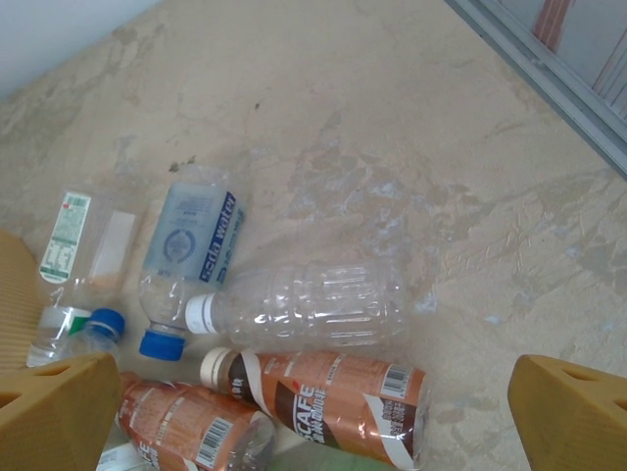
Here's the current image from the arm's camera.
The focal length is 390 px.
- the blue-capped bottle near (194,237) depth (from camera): 0.303 m
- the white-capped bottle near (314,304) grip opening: 0.057 m
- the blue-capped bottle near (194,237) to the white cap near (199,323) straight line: 0.066 m
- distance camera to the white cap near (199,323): 0.288 m
